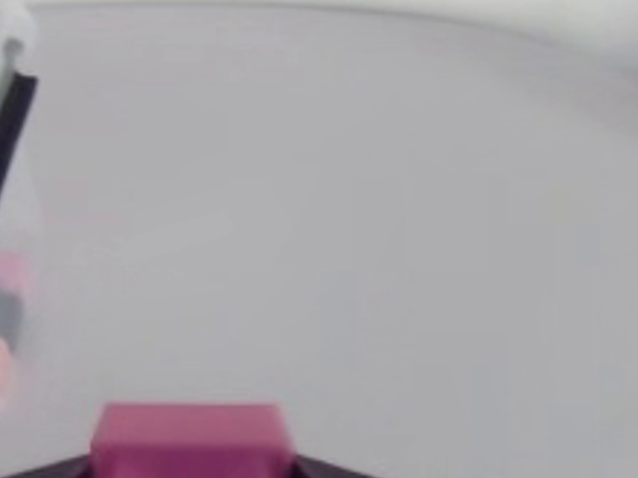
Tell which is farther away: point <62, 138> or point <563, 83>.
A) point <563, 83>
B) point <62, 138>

A)

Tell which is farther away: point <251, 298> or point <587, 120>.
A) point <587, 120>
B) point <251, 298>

A)

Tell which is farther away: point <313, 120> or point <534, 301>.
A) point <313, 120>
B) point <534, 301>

A)

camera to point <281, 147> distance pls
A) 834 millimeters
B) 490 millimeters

B)

